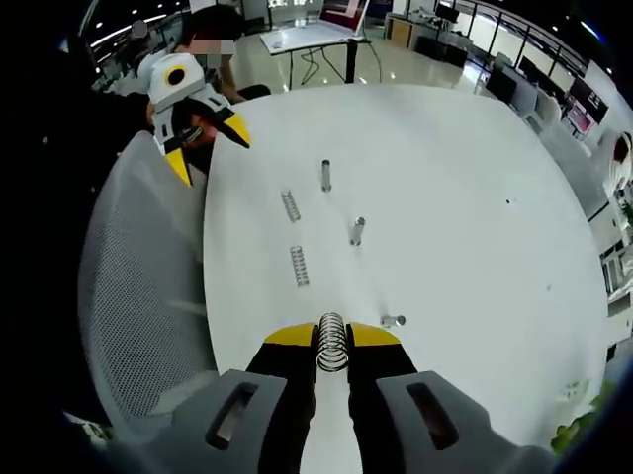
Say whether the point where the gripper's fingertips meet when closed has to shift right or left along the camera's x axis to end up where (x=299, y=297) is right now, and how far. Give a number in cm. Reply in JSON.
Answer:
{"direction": "left", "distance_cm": 3.6}

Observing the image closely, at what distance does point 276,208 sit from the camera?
1.032 feet

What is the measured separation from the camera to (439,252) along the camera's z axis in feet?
0.91

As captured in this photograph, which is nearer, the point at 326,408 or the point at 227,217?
the point at 326,408

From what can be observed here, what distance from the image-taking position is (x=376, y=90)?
1.608ft

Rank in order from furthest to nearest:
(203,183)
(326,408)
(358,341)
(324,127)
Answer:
(324,127) > (203,183) > (326,408) > (358,341)

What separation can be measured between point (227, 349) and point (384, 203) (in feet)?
1.01

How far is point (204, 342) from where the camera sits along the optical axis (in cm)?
24.3

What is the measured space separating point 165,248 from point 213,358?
0.592 ft

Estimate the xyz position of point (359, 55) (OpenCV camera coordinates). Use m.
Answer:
(0.516, -2.619, 2.206)

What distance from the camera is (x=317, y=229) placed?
0.30 metres

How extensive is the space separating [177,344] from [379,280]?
29.5cm

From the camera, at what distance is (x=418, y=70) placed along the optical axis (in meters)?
2.31

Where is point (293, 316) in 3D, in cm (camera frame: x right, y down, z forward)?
(-3.9, 10.3, 24.5)

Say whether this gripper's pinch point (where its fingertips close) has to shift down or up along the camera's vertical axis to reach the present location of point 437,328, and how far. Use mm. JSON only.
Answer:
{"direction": "down", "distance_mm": 64}

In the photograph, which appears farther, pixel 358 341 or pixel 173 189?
pixel 173 189

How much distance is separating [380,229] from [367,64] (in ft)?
10.21

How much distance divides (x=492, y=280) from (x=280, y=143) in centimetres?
45.8

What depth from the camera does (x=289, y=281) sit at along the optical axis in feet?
0.87

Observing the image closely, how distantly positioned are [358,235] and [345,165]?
0.15 metres

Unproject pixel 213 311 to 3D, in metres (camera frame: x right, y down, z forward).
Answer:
(-0.154, 0.108, 0.247)

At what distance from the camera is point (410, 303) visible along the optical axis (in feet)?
0.81

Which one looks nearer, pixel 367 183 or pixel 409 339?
pixel 409 339

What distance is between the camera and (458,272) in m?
0.26

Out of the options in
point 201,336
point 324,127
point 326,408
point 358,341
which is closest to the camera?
point 358,341

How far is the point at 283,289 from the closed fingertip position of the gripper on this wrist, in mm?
146

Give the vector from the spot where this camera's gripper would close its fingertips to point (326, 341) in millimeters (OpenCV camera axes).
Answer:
(-3, -2, -20)
